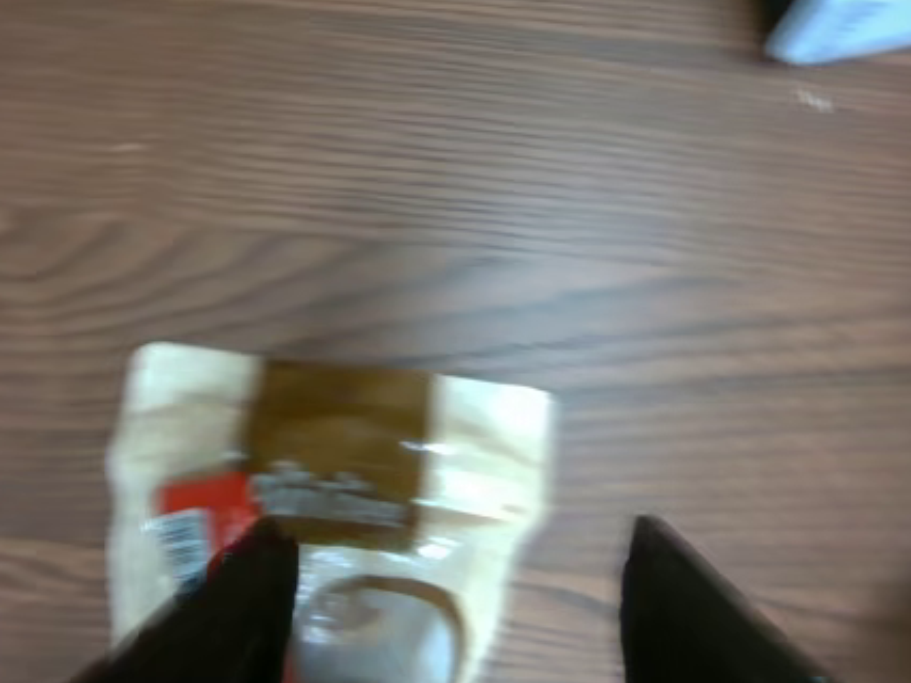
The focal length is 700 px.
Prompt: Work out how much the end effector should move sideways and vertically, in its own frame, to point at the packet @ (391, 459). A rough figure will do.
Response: Left by 2 centimeters, down by 8 centimeters.

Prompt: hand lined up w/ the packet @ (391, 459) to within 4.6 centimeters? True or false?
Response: False.

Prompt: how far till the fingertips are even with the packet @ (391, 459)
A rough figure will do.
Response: 13 centimeters.

